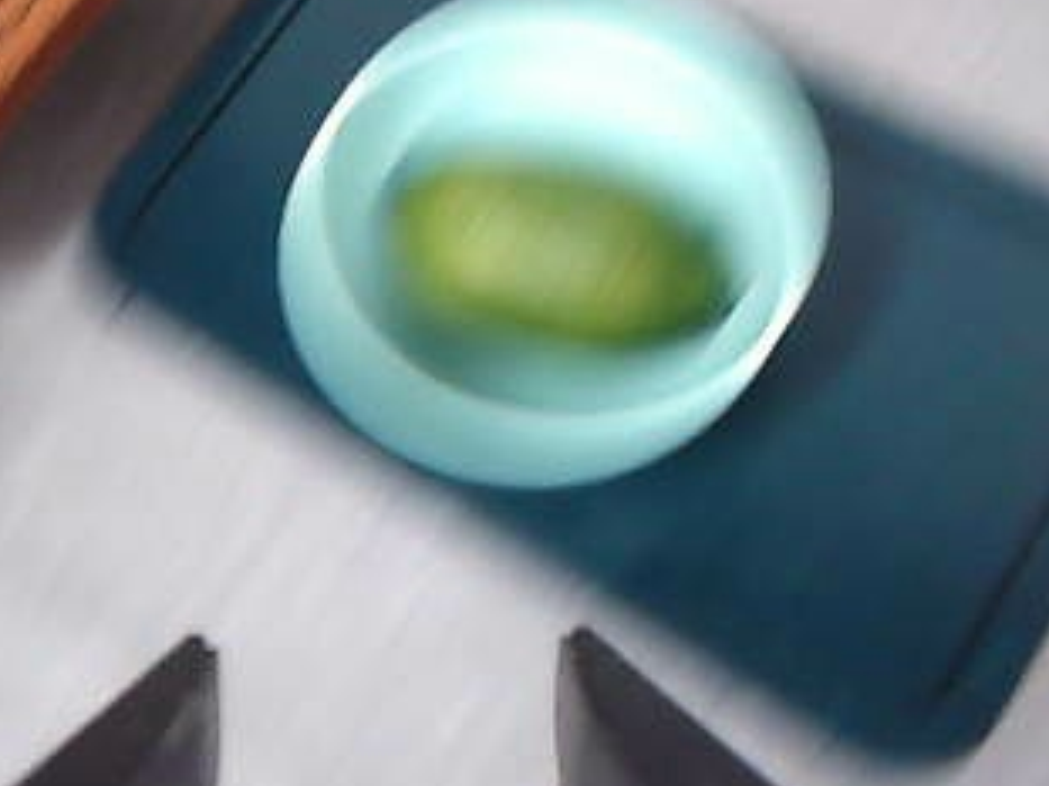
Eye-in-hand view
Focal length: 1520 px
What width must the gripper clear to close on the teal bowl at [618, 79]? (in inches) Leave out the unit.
4.7

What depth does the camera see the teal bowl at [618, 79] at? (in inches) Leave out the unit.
15.0

